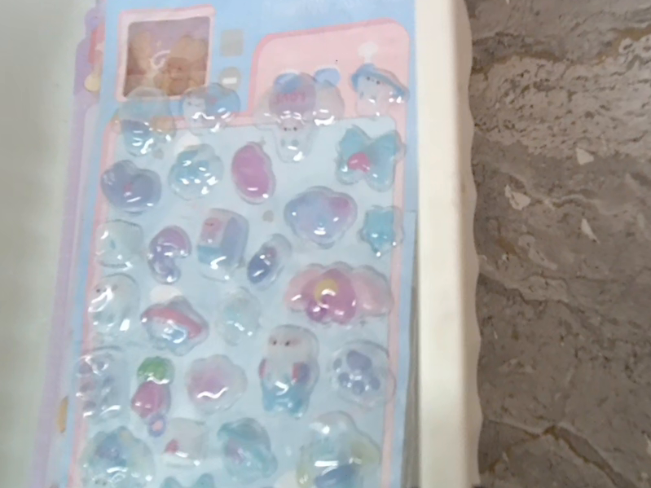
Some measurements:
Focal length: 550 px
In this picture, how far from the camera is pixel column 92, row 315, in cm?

Approximately 16.4 centimetres.

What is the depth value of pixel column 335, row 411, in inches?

Somewhere near 5.2 inches.

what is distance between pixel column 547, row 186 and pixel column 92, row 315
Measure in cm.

Somewhere around 12.4 centimetres.

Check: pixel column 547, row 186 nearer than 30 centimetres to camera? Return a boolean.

True

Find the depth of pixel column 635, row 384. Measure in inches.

The camera is 4.6 inches from pixel column 635, row 384.

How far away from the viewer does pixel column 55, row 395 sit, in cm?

The camera is 17.2 centimetres from pixel column 55, row 395.

